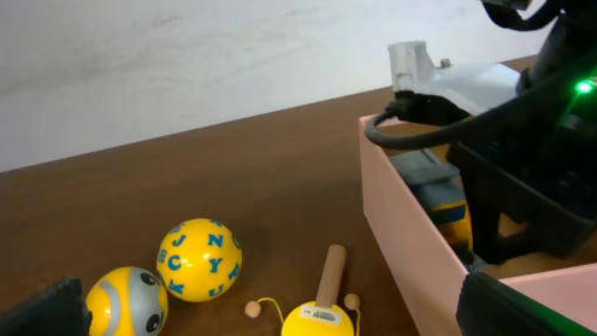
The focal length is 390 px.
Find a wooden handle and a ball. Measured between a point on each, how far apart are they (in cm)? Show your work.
Wooden handle: pixel (336, 258), depth ≈ 31.3 cm
Ball: pixel (199, 253), depth ≈ 28.1 cm
Difference in the image plane ≈ 10.4 cm
Depth difference = 31.3 - 28.1 = 3.2 cm
Distance = sqrt(difference in the image plane^2 + depth difference^2) = sqrt(10.4^2 + 3.2^2) = 10.9 cm
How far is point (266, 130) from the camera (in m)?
0.574
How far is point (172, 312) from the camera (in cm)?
31.0
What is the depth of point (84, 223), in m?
0.438
